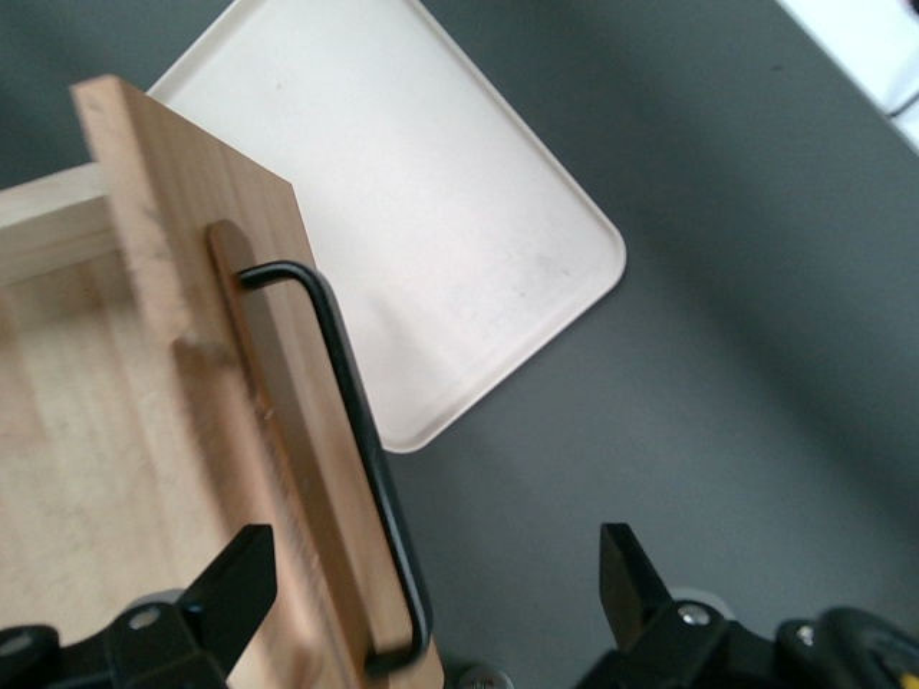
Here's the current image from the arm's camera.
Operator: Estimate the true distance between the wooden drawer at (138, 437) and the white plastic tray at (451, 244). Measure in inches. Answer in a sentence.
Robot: From the wooden drawer at (138, 437) to the white plastic tray at (451, 244) it is 11.1 inches.
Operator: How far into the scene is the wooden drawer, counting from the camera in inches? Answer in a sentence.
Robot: From the lens, the wooden drawer is about 10.3 inches away.
